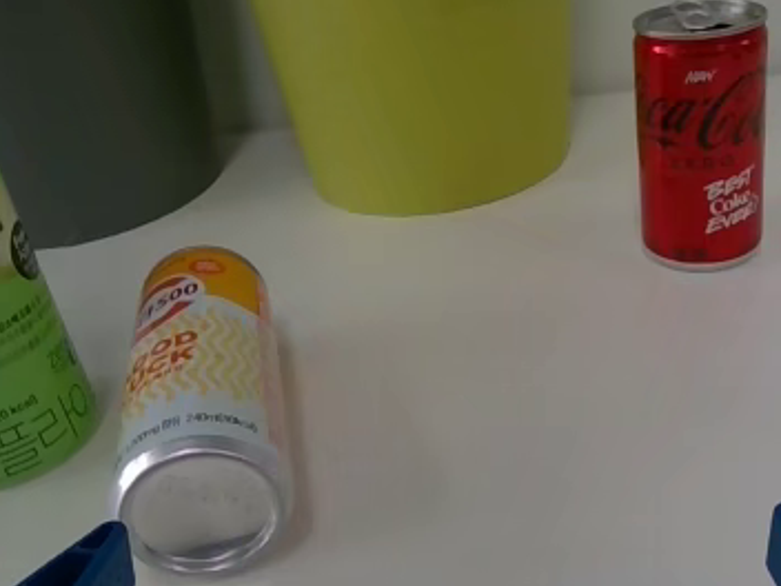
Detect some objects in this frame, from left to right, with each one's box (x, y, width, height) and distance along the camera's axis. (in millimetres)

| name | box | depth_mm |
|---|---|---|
| orange and white can | [111, 246, 182, 324] | 246 |
| red soda can | [635, 0, 133, 271] | 331 |

